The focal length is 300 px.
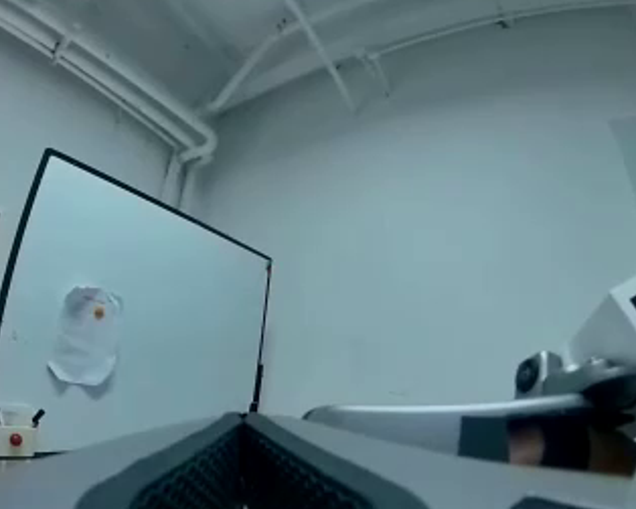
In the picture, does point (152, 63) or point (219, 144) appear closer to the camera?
point (152, 63)

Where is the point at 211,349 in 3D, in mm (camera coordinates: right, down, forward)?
(-441, 412, 1212)

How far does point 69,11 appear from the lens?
1.443 meters

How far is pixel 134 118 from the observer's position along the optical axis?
6.888ft

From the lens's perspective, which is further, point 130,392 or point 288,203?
point 288,203

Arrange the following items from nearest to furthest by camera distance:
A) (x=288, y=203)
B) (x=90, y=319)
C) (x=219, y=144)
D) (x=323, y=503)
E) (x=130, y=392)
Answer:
(x=323, y=503)
(x=90, y=319)
(x=130, y=392)
(x=288, y=203)
(x=219, y=144)

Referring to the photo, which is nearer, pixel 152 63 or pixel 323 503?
pixel 323 503

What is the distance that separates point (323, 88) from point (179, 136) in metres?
1.302

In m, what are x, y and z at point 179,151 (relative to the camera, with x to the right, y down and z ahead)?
(-1.183, -0.932, 2.421)

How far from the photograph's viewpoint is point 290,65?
7.678ft

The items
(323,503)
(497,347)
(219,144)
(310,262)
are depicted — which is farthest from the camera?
(219,144)

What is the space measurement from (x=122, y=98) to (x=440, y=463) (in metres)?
2.486

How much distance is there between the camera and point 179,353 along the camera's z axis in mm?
1047

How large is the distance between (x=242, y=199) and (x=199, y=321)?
1471 mm

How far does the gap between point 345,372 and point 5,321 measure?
1.603 meters

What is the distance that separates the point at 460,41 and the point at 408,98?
0.686m

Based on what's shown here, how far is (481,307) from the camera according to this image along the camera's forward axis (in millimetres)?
1560

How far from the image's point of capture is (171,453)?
0.071 m

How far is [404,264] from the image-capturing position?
1.785 meters

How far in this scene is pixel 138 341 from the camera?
2.917 feet

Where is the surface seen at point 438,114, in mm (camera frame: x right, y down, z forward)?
(841, -931, 2006)

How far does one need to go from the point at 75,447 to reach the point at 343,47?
2.680m

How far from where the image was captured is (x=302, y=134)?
242.5 centimetres
